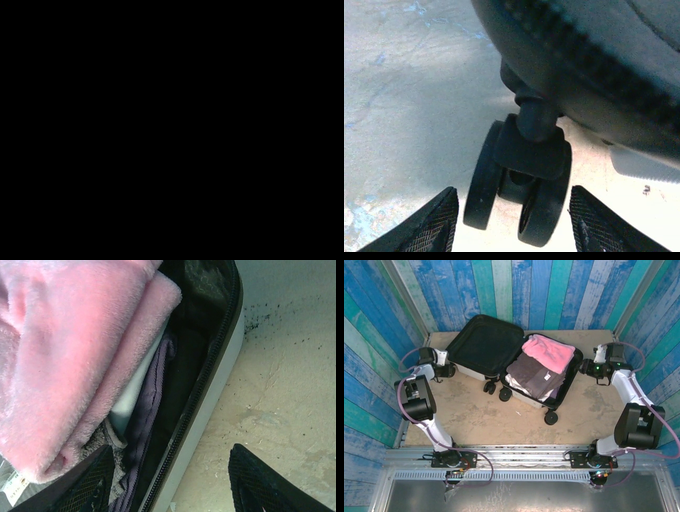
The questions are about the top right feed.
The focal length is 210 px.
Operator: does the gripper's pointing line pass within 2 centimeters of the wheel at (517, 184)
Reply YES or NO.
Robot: YES
